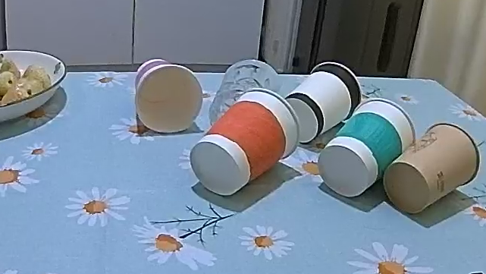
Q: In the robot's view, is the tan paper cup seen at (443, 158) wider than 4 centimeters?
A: Yep.
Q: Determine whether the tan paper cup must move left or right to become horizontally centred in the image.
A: left
